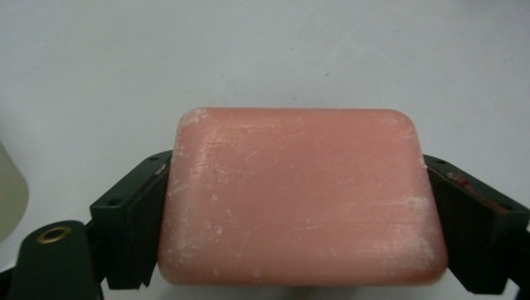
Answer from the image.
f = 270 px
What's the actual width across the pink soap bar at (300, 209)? Around 4.8 centimetres, I'd say.
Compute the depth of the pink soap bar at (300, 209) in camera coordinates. The camera is 7.0 centimetres from the pink soap bar at (300, 209).
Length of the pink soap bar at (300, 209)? Looks like 7.2 centimetres.
